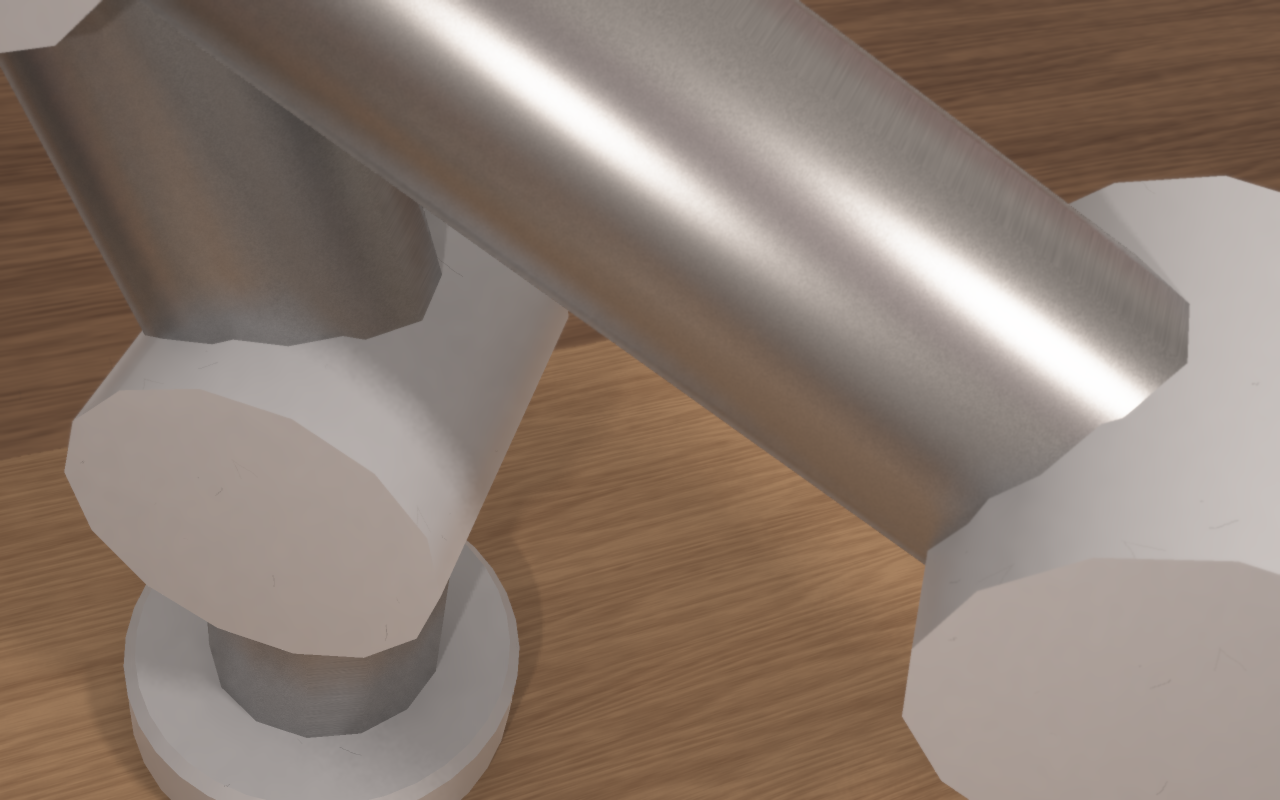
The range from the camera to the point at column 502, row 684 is 52.4 cm.
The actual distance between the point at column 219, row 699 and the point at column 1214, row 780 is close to 33.6 cm.
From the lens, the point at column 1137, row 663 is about 27.5 cm away.
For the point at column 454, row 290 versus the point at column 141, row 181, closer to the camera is the point at column 141, row 181.
